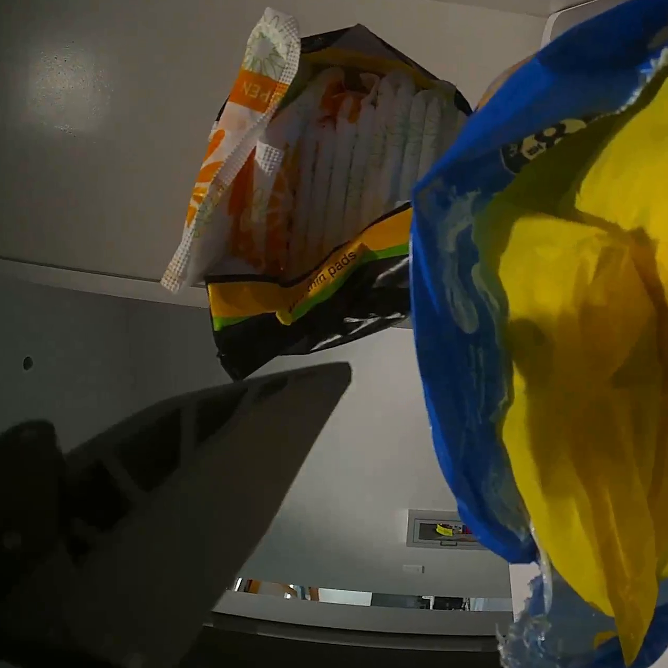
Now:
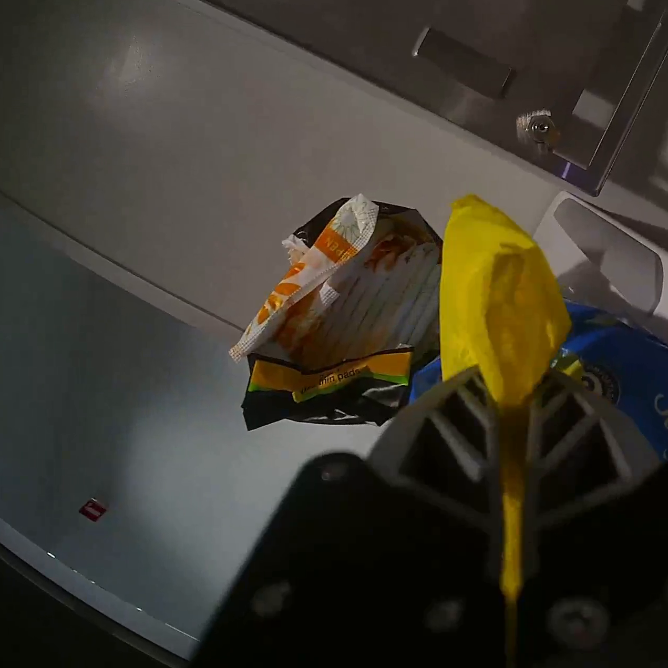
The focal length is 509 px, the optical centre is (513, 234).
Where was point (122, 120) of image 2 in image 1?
[50, 126]
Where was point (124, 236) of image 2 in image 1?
[101, 246]
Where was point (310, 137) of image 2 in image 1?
hidden
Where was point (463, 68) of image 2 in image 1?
out of view
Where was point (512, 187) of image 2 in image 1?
[491, 37]
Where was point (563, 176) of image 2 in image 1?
out of view
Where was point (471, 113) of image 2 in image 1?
out of view
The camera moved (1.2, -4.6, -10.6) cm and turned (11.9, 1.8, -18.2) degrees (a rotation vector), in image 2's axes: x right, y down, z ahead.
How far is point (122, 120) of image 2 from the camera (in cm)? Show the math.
In image 1: (50, 126)
Lens distortion: too large to triangulate
Estimated depth ≈ 77.3 cm
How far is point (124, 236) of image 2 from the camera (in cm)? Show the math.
In image 1: (101, 246)
Lens distortion: too large to triangulate
Estimated depth ≈ 79.6 cm
